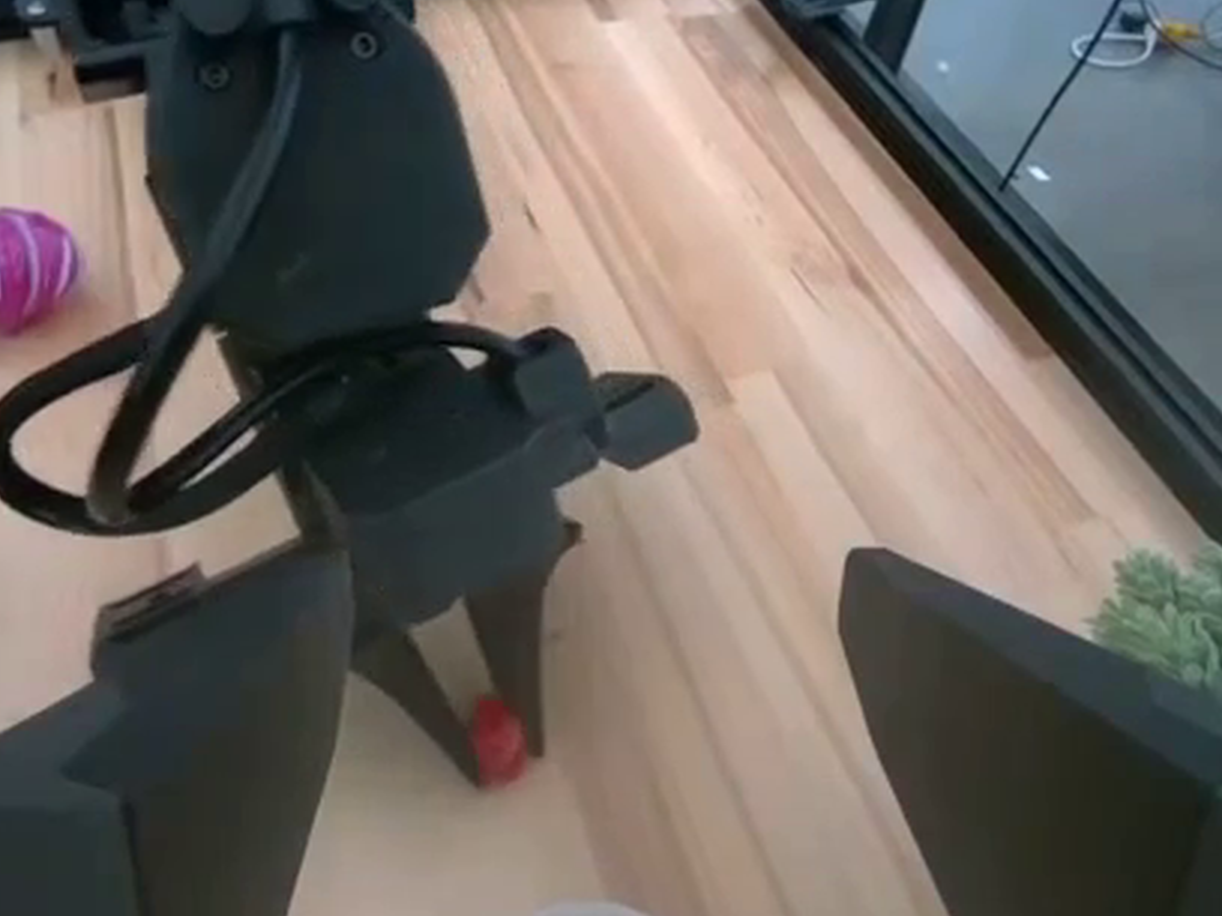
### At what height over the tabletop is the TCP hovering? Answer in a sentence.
The fingertips are 218 millimeters off the tabletop.

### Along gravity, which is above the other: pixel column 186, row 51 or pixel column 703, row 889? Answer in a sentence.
Of pixel column 186, row 51 and pixel column 703, row 889, pixel column 186, row 51 is higher.

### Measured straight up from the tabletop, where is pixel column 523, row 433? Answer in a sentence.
Measured up from the tabletop, pixel column 523, row 433 is at 139 millimeters.

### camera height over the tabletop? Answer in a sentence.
The camera is 315 millimeters above the tabletop.

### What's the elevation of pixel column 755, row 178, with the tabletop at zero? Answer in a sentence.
Relative to the tabletop, the height of pixel column 755, row 178 is 0 millimeters.

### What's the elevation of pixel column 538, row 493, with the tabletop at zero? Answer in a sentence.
Measured up from the tabletop, pixel column 538, row 493 is at 128 millimeters.

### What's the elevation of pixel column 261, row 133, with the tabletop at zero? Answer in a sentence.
Relative to the tabletop, the height of pixel column 261, row 133 is 205 millimeters.

